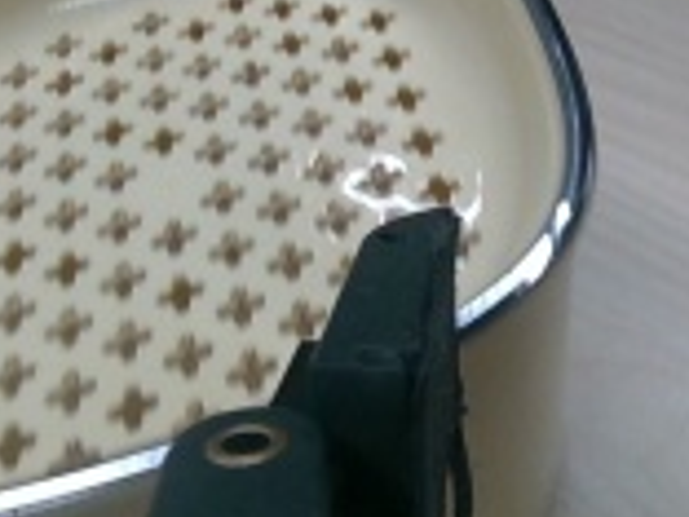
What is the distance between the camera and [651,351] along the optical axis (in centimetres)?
25.5

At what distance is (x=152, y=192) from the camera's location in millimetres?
196

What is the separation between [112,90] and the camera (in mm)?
213

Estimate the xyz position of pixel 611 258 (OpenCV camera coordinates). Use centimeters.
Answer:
(7.9, 0.0, 27.6)

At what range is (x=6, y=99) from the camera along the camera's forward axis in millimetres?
215

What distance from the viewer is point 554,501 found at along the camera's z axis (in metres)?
0.235

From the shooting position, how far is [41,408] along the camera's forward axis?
176 mm

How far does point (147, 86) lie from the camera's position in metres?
0.209

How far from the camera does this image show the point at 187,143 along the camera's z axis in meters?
0.200

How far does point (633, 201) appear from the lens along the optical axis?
0.943 feet

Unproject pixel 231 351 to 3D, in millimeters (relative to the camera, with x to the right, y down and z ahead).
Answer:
(-19, 16, 174)
